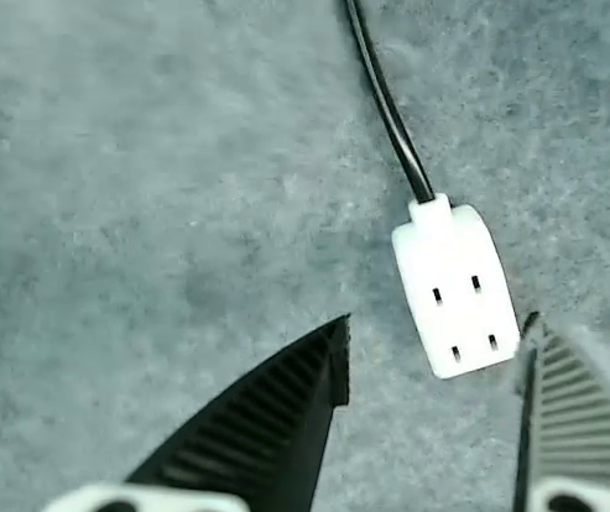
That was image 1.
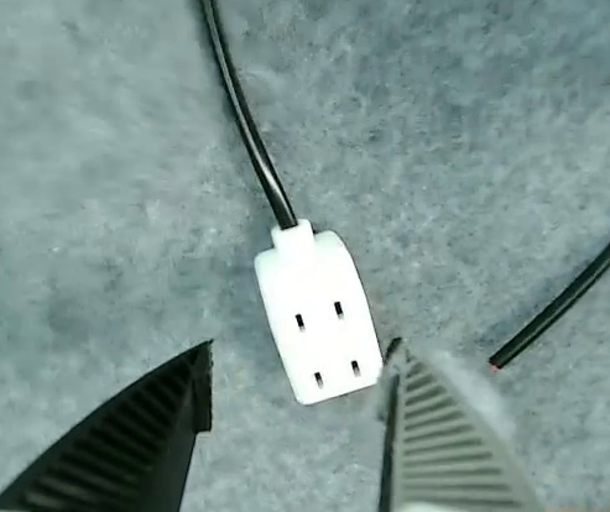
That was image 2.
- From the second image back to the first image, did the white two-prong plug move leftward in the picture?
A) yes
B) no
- B
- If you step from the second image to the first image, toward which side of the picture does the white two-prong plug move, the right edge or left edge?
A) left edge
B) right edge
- B
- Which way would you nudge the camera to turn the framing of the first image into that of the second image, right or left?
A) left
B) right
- B
